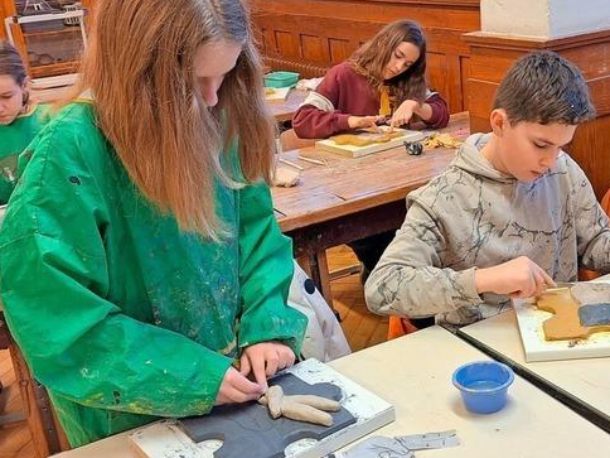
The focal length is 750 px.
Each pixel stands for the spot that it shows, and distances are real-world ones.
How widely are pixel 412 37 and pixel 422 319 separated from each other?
1356mm

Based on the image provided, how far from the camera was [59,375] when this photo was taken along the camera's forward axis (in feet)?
3.45

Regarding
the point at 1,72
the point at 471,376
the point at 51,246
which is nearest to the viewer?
the point at 51,246

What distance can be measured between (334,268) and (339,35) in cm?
149

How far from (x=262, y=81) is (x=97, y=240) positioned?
383 mm

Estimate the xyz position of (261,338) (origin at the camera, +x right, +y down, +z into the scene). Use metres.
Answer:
(-0.07, 0.18, 1.26)

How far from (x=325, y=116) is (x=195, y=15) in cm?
186

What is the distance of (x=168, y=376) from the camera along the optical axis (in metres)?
1.09

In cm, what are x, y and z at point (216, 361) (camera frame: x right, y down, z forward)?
(-13, 20, 114)

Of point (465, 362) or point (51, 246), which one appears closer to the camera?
point (51, 246)

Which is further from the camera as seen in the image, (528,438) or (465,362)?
(465,362)

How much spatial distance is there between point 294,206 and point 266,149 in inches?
32.8

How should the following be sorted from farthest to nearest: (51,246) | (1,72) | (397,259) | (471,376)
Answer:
1. (1,72)
2. (397,259)
3. (471,376)
4. (51,246)

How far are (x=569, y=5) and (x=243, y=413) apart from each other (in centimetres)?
156

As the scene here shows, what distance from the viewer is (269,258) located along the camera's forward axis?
4.42 feet

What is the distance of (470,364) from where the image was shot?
4.05 feet

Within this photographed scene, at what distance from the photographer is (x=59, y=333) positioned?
1.03 m

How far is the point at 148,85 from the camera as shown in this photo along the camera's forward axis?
1.02m

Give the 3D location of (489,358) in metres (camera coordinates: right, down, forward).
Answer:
(0.33, 0.23, 1.34)

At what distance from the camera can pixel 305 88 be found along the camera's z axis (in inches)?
163

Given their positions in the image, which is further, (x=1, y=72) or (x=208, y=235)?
(x=1, y=72)

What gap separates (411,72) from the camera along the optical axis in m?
2.89

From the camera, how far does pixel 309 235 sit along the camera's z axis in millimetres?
2184
